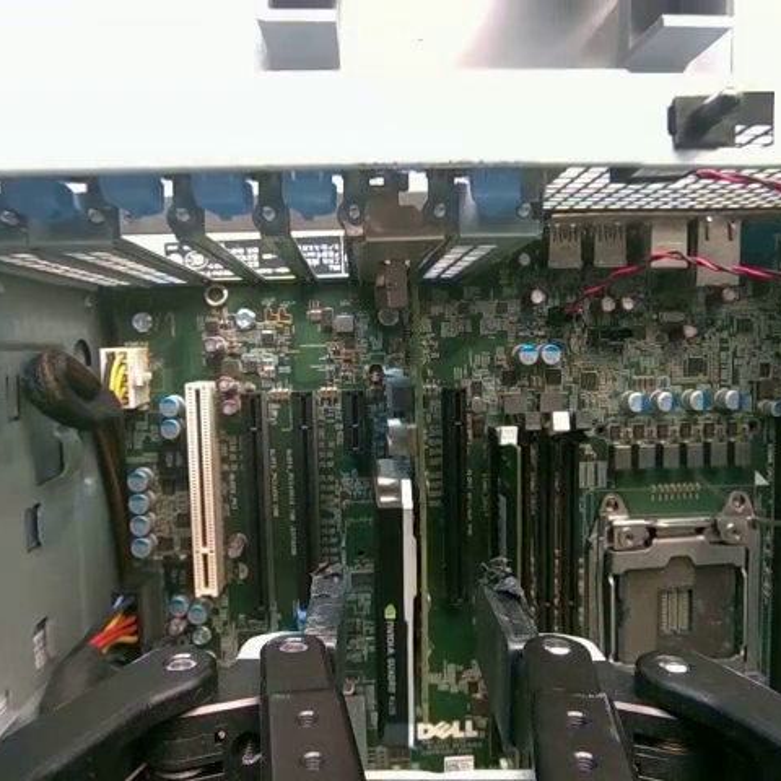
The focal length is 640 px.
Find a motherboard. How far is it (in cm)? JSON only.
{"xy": [404, 430], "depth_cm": 20.4}
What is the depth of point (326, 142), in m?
0.112
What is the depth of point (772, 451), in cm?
27.3
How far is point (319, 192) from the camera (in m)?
0.142
